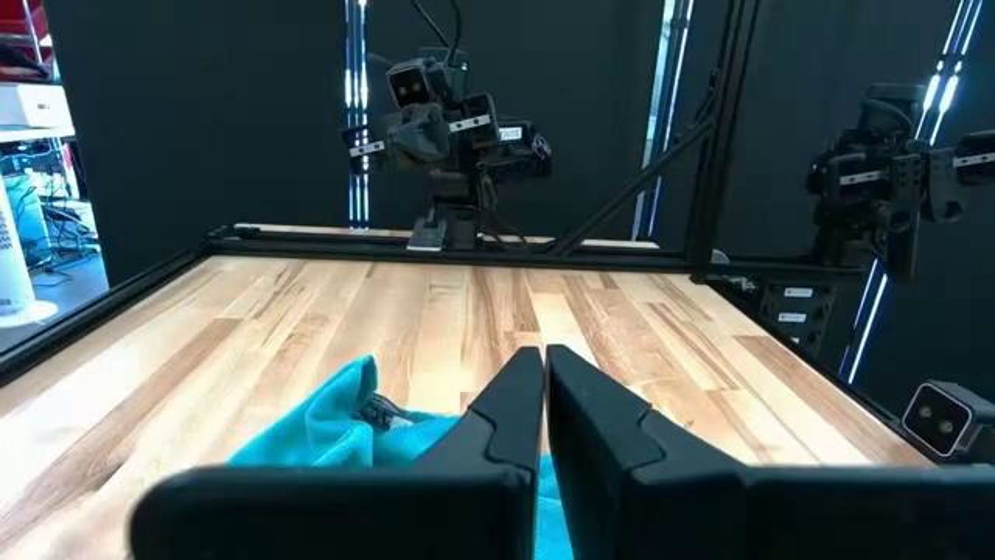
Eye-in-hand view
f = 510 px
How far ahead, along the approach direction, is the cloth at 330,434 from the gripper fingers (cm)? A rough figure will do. Approx. 18 centimetres.
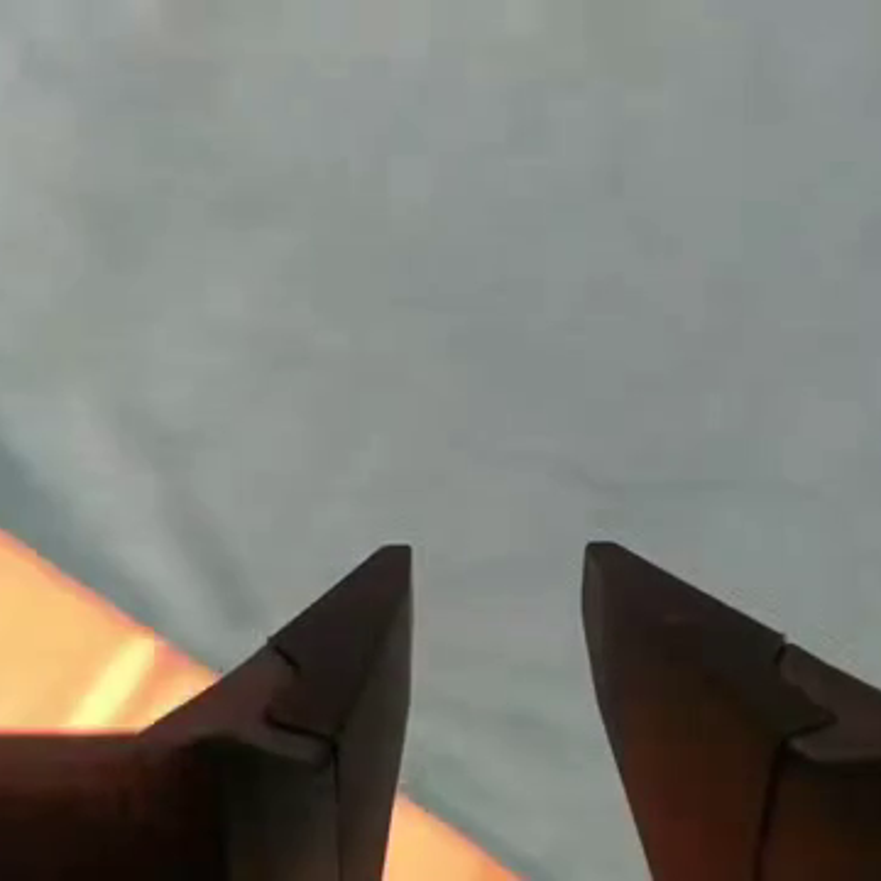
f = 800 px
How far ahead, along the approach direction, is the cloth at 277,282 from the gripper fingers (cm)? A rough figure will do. Approx. 6 centimetres.
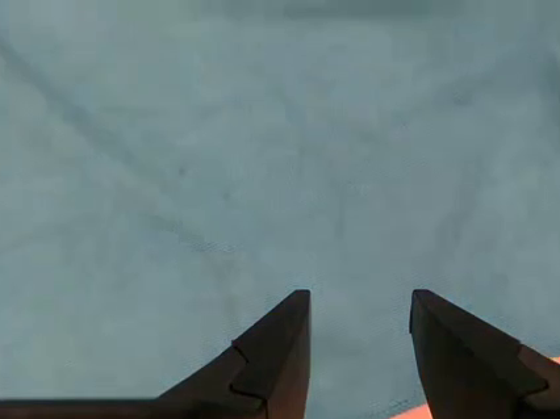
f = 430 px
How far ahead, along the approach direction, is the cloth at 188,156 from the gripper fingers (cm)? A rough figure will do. Approx. 9 centimetres.
